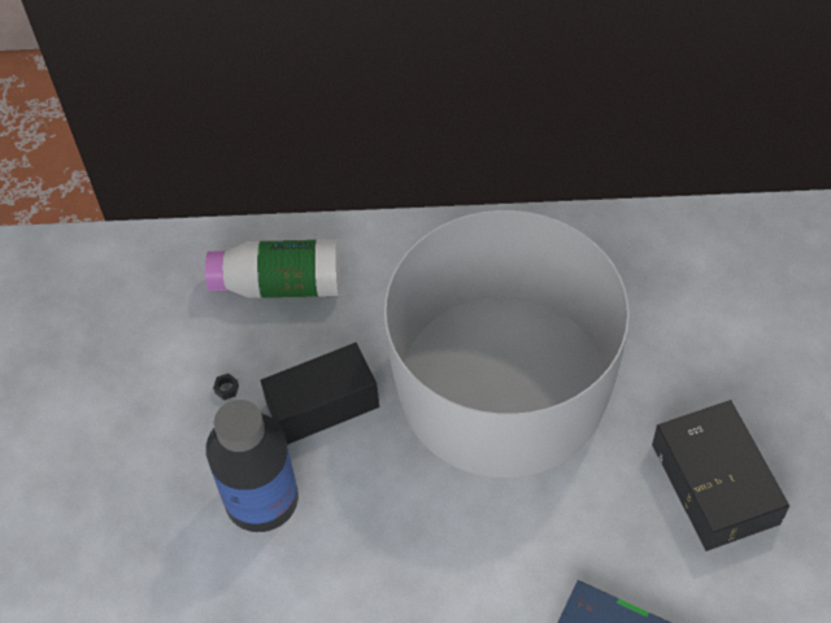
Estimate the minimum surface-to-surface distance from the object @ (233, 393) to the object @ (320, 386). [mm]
23
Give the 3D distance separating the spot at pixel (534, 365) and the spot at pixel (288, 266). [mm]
193
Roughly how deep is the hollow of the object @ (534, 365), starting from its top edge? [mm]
99
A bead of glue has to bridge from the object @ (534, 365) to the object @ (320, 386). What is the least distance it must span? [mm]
12
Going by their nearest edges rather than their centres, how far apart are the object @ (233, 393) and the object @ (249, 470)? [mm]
58
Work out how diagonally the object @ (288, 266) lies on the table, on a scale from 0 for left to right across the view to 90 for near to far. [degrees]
0
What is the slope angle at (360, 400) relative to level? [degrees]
90
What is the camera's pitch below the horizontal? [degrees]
57
